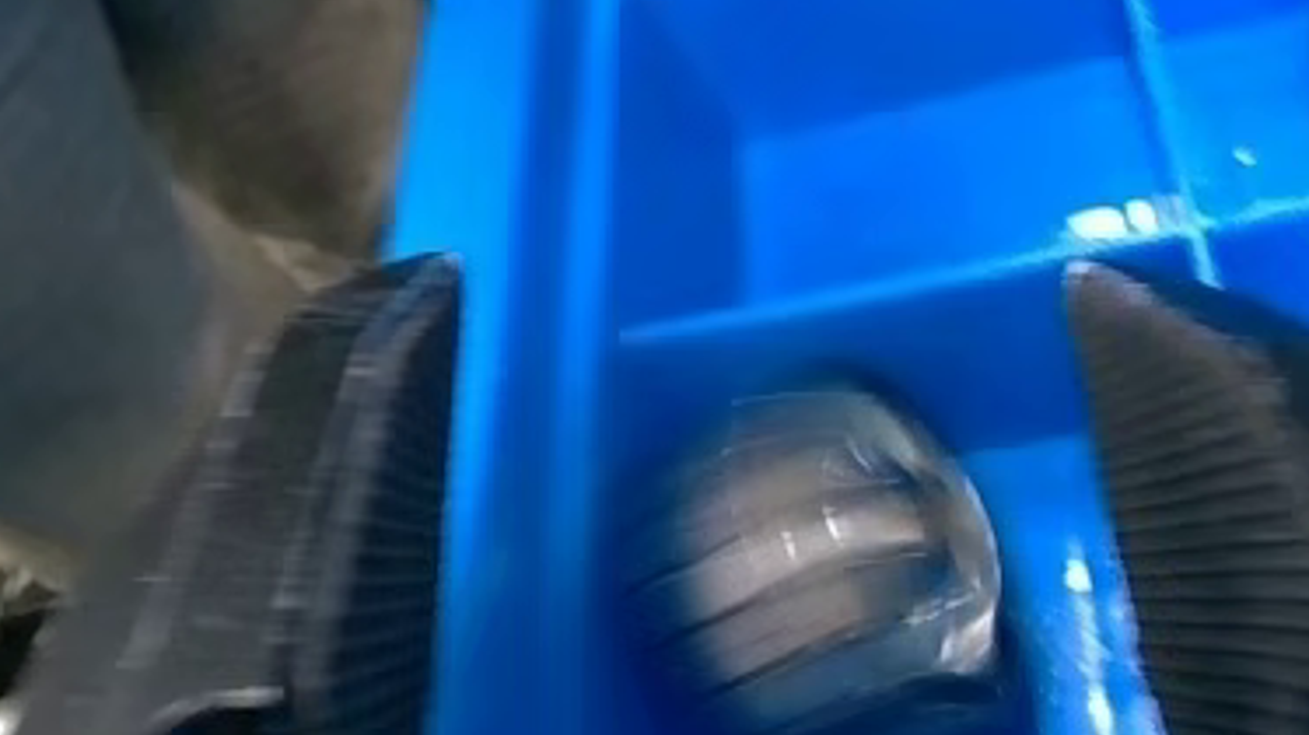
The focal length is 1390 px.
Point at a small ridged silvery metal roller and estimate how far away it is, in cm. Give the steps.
Pixel: (817, 561)
Edge pixels: (697, 452), (969, 724)
Span in pixels = √((969 − 697)² + (724 − 452)²) = 385 px
Actual span ≈ 3.4 cm
Depth = focal length × actual span / span in pixels = 1390 × 3.4 / 385 = 12.3 cm
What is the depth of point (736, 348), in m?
0.138
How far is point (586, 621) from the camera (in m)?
0.116
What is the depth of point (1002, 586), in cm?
12.9
